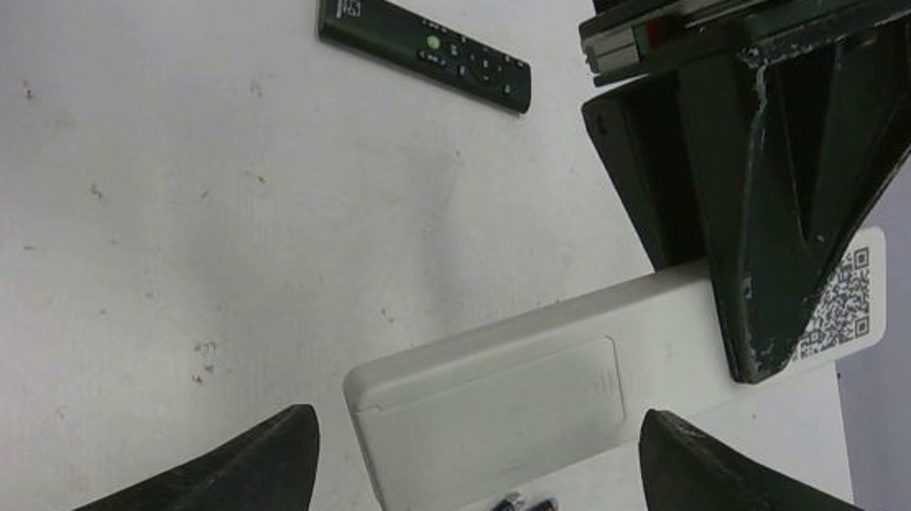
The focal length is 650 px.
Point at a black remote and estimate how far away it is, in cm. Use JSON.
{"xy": [356, 18], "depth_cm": 38.6}
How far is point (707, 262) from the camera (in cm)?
15.5
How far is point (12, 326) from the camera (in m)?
0.277
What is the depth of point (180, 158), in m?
0.329
